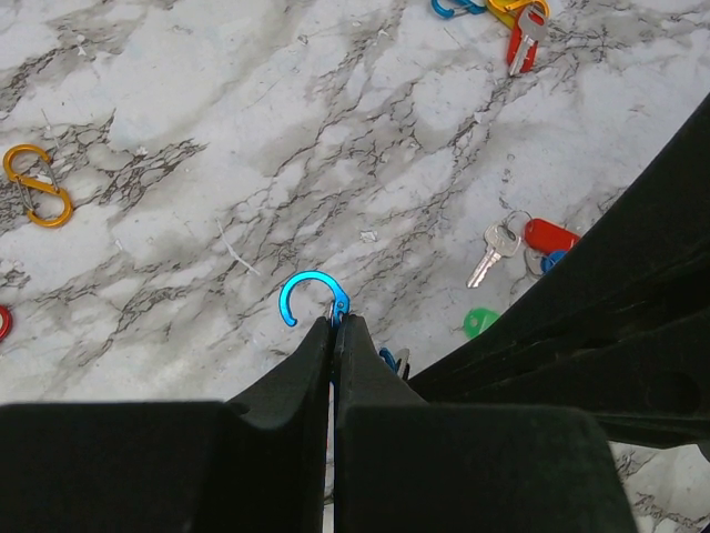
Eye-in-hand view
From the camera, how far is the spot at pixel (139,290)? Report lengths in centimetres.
25 cm.
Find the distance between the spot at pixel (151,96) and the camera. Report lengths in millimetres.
269 mm.
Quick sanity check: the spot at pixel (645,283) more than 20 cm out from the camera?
No.
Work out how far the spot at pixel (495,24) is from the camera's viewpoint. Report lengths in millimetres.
329 mm.
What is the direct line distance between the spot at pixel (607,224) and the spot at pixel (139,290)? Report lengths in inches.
9 in.
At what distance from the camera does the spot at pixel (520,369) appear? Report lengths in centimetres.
11 cm.
